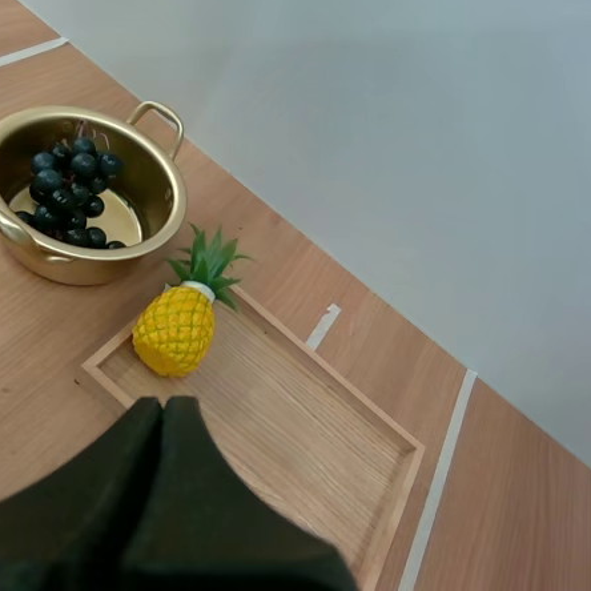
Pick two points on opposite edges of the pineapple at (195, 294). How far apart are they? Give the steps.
Real size ≈ 12.0 cm
Endpoints: (157, 373), (222, 242)
Size in the image = √((222 - 157)² + (373 - 242)²) = 146 px
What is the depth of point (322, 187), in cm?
54.3
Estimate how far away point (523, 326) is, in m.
0.51
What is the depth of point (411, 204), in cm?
50.1
